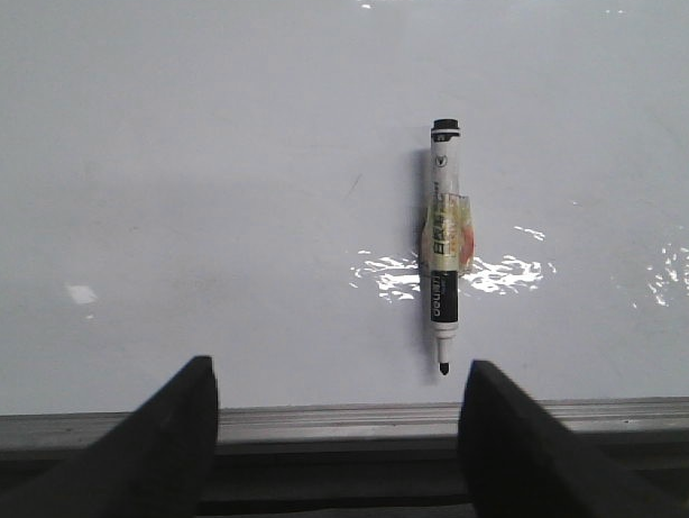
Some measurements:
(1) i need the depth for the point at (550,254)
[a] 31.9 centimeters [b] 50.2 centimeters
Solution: a
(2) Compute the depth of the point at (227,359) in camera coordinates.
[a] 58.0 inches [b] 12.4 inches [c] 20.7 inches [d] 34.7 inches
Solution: b
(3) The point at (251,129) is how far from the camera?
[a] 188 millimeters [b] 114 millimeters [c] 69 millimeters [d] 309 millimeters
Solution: d
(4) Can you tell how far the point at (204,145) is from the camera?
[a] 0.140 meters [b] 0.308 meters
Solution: b
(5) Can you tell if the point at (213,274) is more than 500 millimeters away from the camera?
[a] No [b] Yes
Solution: a
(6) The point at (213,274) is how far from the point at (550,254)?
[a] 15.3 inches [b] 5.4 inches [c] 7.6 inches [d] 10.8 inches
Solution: c
